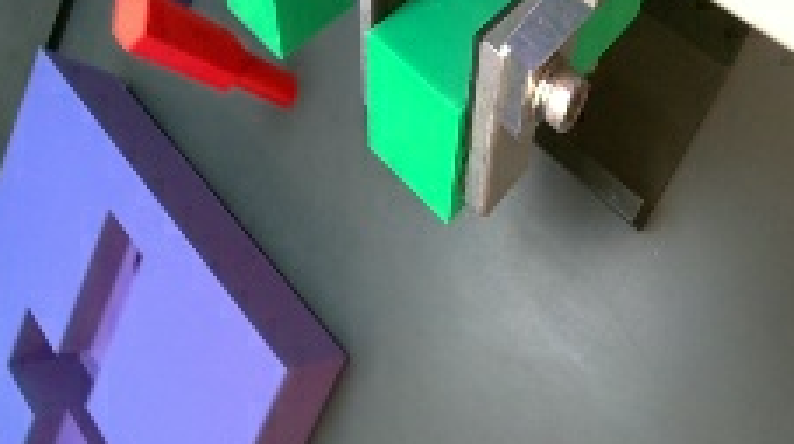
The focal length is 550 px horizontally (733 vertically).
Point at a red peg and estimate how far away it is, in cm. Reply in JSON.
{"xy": [148, 26], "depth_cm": 22.0}
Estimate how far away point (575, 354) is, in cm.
23.9
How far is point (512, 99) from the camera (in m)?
0.12
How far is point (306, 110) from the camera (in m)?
0.31
